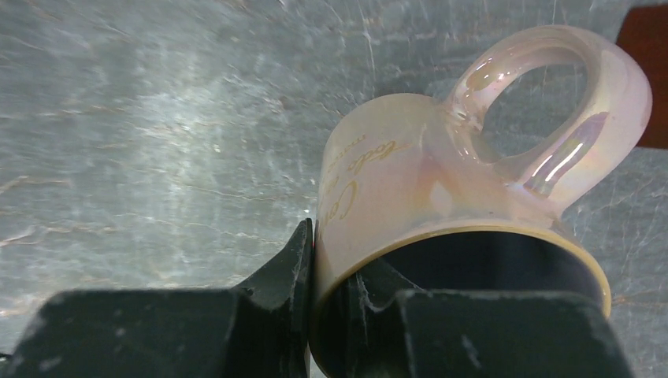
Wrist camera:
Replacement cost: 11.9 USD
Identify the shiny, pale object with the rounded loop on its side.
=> It is a mug with a pearly, iridescent finish.
Of the two, point x=219, y=254 and point x=406, y=116, which one is farther back?
=> point x=219, y=254
How far does the pearly pink mug at x=410, y=174 lie from the point of view of this shot in centimeters? No need to be exact. Leave out the unit.
=> 10
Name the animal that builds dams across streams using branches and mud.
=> The beaver
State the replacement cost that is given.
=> 11.9 USD
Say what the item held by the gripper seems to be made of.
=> Glazed ceramic
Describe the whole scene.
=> A dark gripper is holding a pearly pink mug by its rim, with the mug tipped on its side. Beneath it is a grey, marbled surface with brownish veins. Part of a reddish-brown object shows at the right edge.
